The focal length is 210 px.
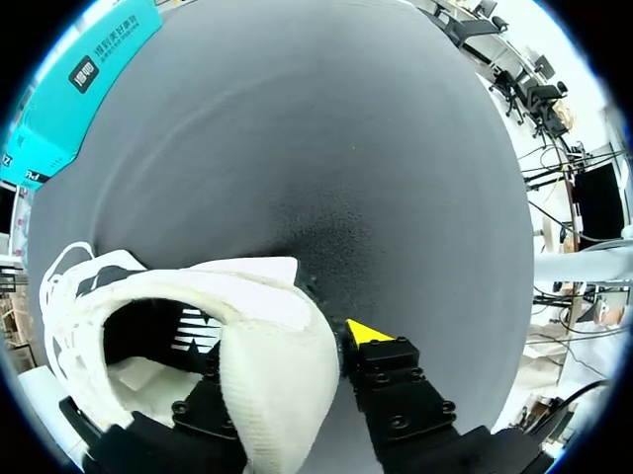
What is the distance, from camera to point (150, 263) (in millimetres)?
134

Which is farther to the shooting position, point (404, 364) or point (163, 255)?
point (163, 255)

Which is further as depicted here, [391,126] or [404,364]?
[391,126]

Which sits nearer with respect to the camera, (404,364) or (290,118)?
(404,364)

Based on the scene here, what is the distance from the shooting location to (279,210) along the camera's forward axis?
14.9cm

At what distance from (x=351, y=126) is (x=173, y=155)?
162mm

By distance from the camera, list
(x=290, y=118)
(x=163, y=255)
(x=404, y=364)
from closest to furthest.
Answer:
(x=404, y=364) → (x=163, y=255) → (x=290, y=118)

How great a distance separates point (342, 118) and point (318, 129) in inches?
1.04

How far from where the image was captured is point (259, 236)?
14.6 cm

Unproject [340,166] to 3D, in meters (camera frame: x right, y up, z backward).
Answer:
(0.021, 0.060, -0.158)

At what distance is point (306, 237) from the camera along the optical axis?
0.150m

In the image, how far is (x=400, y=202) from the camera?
0.160 metres

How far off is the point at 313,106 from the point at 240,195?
0.344 ft

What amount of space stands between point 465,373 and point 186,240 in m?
0.310

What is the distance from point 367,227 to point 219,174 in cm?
12.4

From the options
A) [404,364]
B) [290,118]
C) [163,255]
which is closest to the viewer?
[404,364]

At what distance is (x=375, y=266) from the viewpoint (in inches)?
6.03

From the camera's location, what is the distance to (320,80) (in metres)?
0.166

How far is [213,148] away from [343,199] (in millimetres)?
117

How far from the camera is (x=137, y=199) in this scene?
0.137 m

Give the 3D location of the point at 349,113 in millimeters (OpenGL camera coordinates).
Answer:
(32, 119, -164)

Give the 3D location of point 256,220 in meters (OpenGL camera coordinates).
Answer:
(-0.042, 0.016, -0.147)

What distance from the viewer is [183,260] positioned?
0.138 m
